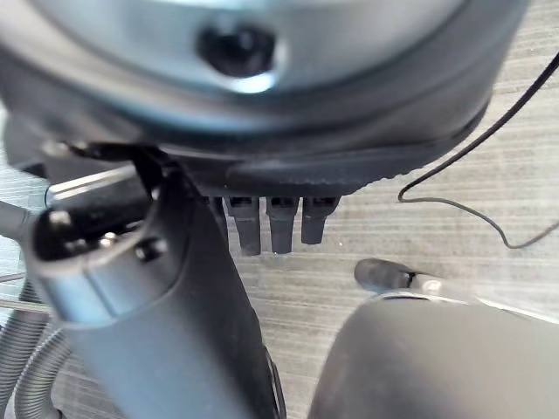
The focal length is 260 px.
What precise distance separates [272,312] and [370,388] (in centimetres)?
61.9

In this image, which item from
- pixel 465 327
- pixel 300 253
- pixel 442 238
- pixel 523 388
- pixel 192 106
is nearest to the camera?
pixel 192 106

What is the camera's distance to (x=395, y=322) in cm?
10.3

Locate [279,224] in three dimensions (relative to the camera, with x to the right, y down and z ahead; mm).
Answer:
(0, 3, 138)

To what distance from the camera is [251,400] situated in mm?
70

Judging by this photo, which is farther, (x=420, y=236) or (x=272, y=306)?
(x=272, y=306)

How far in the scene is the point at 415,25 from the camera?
0.043 m

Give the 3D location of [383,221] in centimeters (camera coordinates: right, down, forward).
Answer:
(22.9, 0.6, 58.0)

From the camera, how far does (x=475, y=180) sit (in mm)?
525

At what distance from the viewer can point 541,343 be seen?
0.318 feet

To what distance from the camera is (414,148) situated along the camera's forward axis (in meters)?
0.064

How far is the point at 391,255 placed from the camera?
571 mm

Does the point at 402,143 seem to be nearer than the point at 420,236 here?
Yes

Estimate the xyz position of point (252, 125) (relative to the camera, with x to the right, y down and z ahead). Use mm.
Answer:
(-5, -19, 53)

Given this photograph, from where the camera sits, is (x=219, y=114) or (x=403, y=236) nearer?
(x=219, y=114)

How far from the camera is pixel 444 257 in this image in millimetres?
539

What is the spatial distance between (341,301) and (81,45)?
2.064ft

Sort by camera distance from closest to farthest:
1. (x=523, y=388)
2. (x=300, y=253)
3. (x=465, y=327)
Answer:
(x=523, y=388) < (x=465, y=327) < (x=300, y=253)

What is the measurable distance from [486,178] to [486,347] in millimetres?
559

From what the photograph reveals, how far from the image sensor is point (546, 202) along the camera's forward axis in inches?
19.06

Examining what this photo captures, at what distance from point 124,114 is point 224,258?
1.55 inches

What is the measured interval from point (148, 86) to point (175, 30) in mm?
11

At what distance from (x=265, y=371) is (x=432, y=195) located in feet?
1.894
